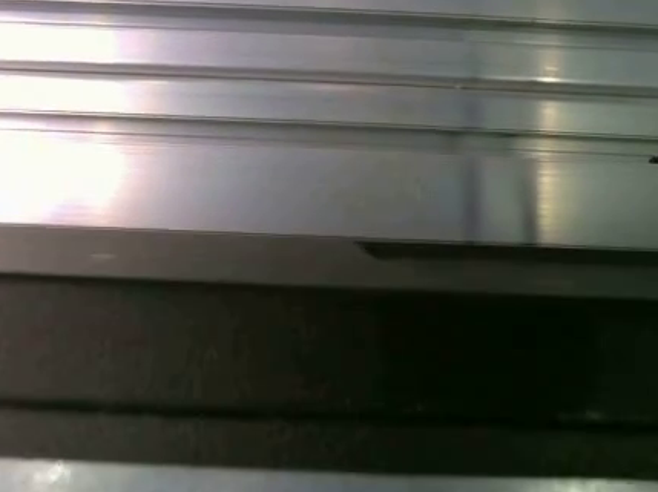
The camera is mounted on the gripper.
Query: please estimate depth for the spot at (151, 163)
Round it. Reply in plain English.
Result: Looking through the camera, the spot at (151, 163) is about 22 cm away.
Query: please estimate depth for the spot at (649, 112)
Round it. Reply in plain English.
Result: Looking through the camera, the spot at (649, 112) is about 22 cm away.
Query: please estimate depth for the spot at (11, 160)
Round it. Reply in plain English.
Result: Looking through the camera, the spot at (11, 160) is about 22 cm away.
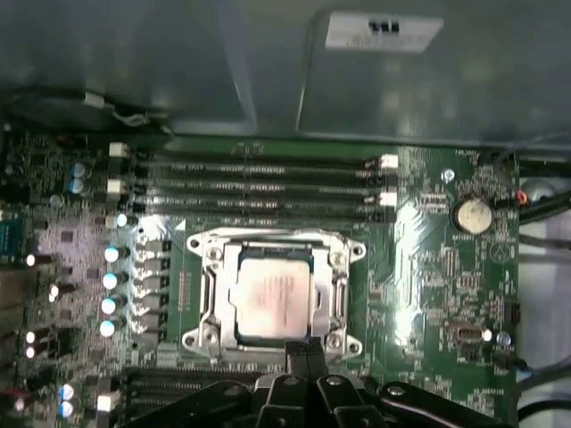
Query: please estimate depth for the spot at (494, 97)
Round it. Reply in plain English.
Result: Looking through the camera, the spot at (494, 97) is about 14 cm away.
Query: please estimate depth for the spot at (540, 384)
Round it. Reply in plain English.
Result: Looking through the camera, the spot at (540, 384) is about 18 cm away.
Query: please estimate depth for the spot at (406, 258)
Round it. Reply in plain English.
Result: Looking through the camera, the spot at (406, 258) is about 21 cm away.
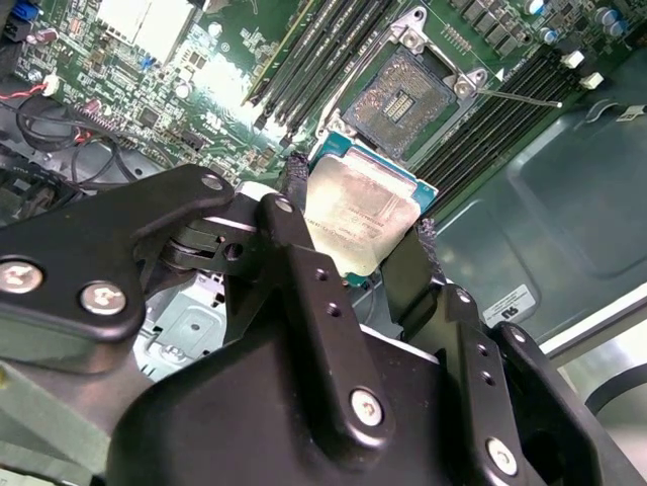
Query: please estimate depth for the spot at (266, 30)
Round it. Reply in plain English.
Result: Looking through the camera, the spot at (266, 30) is about 25 cm away.
Query: please estimate depth for the spot at (412, 125)
Round it. Reply in plain English.
Result: Looking through the camera, the spot at (412, 125) is about 27 cm away.
Query: please estimate depth for the spot at (373, 211)
Round it. Reply in plain English.
Result: Looking through the camera, the spot at (373, 211) is about 15 cm away.
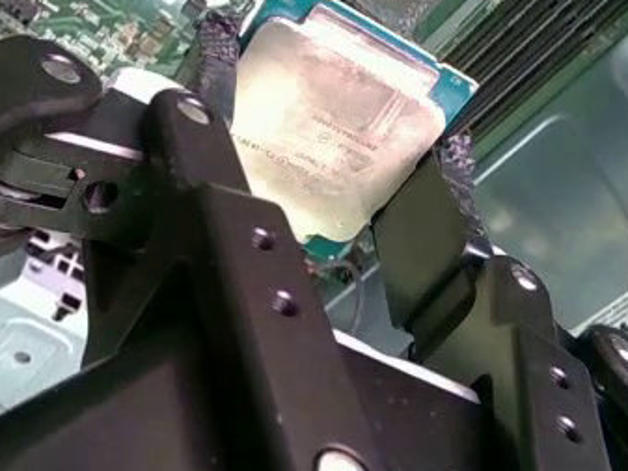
Query: please estimate depth for the spot at (77, 302)
Round it. Reply in plain English.
Result: Looking through the camera, the spot at (77, 302) is about 26 cm away.
Query: please estimate depth for the spot at (459, 430)
Round it. Reply in plain English.
Result: Looking through the camera, the spot at (459, 430) is about 9 cm away.
Query: please estimate depth for the spot at (32, 302)
Round it. Reply in plain English.
Result: Looking through the camera, the spot at (32, 302) is about 26 cm away.
